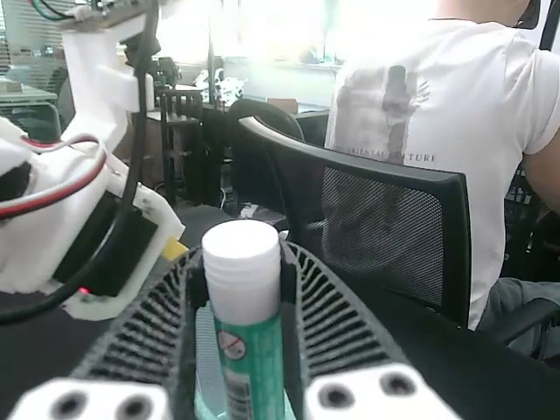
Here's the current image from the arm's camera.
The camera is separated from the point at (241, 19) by 118.5in.
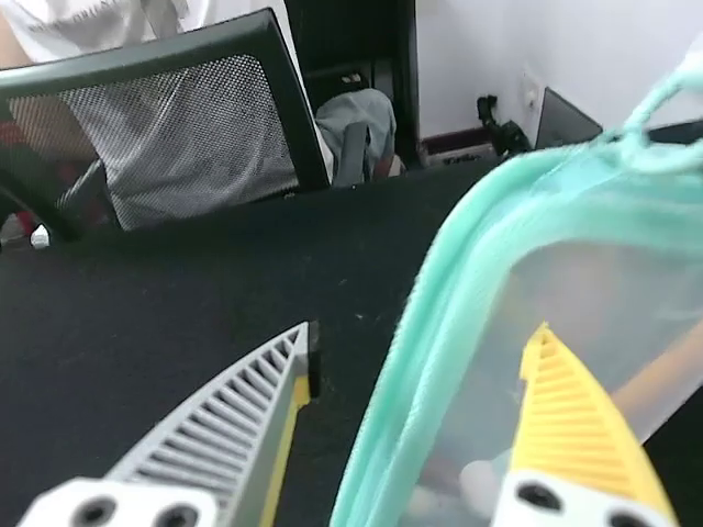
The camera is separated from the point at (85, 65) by 19.2in.
